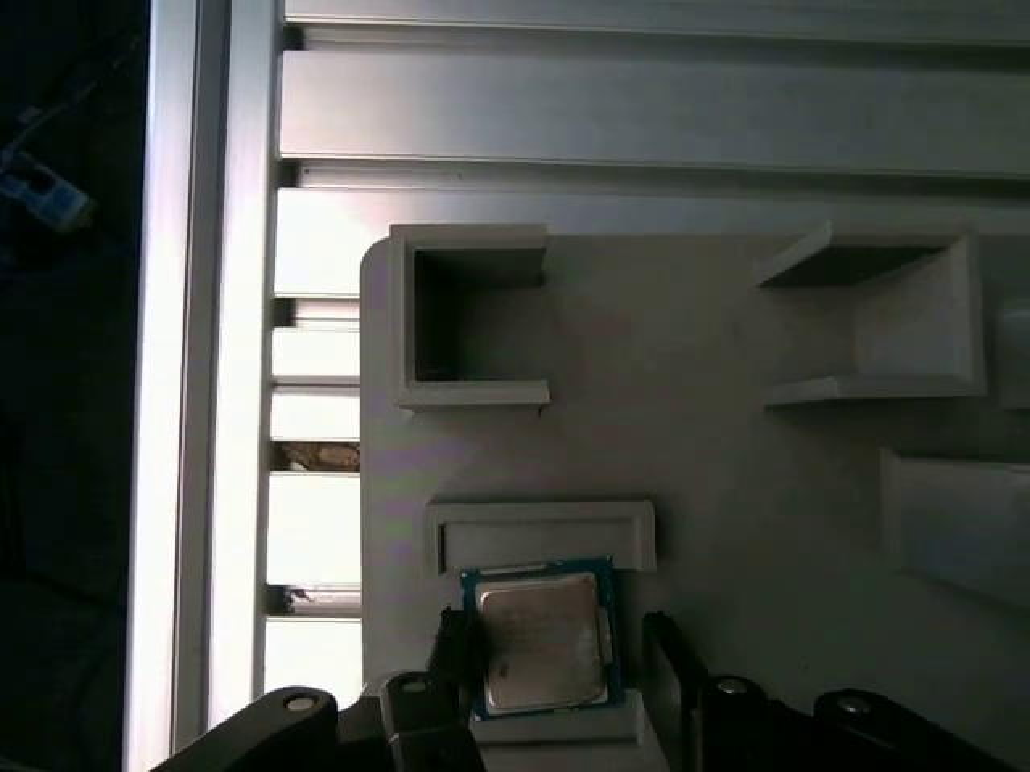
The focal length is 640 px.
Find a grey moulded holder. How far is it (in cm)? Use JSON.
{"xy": [913, 282], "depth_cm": 15.0}
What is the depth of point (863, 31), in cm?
18.4
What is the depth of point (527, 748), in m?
0.166
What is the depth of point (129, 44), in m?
1.013
